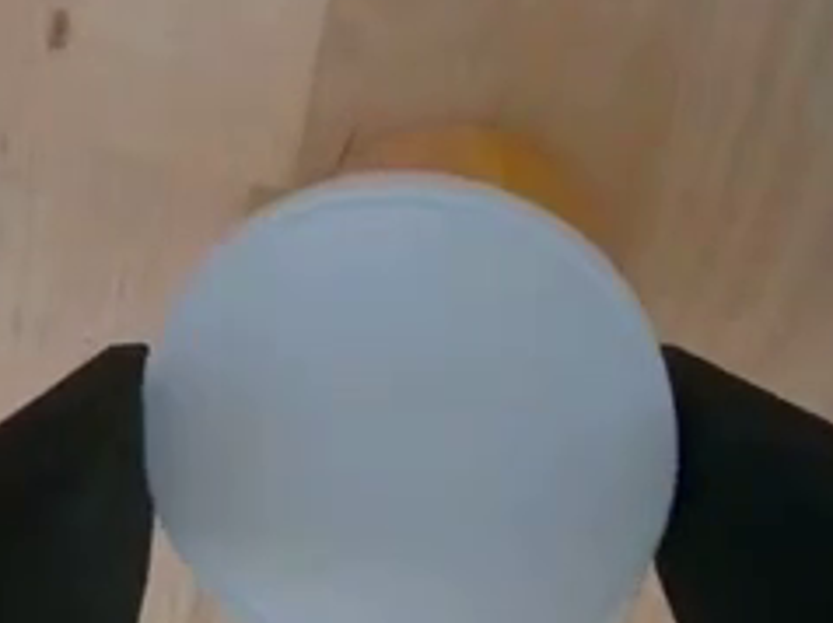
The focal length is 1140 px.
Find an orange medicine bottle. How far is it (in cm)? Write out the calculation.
Location: (407, 425)
Edge pixels: (168, 544), (646, 311)
Size in the image = sqrt((646 - 168)**2 + (544 - 311)**2) = 532 px
True size ~ 4.4 cm
Distance from the camera = focal length * true size / size in the image = 1140 * 4.4 / 532 = 9.4 cm
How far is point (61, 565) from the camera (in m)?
0.08
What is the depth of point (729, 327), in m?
0.15
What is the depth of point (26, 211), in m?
0.17
